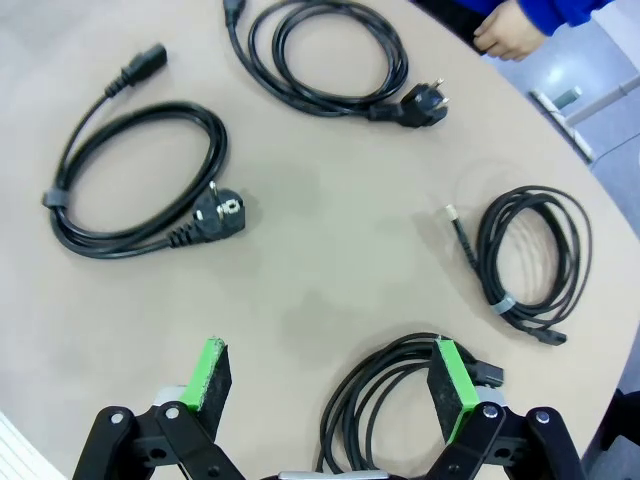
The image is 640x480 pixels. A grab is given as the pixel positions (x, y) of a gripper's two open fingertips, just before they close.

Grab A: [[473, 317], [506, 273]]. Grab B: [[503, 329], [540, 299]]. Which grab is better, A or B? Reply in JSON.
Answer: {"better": "A", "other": "finger_hits_object"}

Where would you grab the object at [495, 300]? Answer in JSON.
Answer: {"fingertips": [[491, 197], [515, 234]]}

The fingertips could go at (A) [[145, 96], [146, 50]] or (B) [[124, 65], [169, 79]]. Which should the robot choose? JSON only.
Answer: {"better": "A", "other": "off_balance"}

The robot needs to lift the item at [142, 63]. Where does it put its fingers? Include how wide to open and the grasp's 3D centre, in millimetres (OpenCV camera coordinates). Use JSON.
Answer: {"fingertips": [[86, 105], [117, 153]], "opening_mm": 64, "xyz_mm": [-188, -102, 257]}

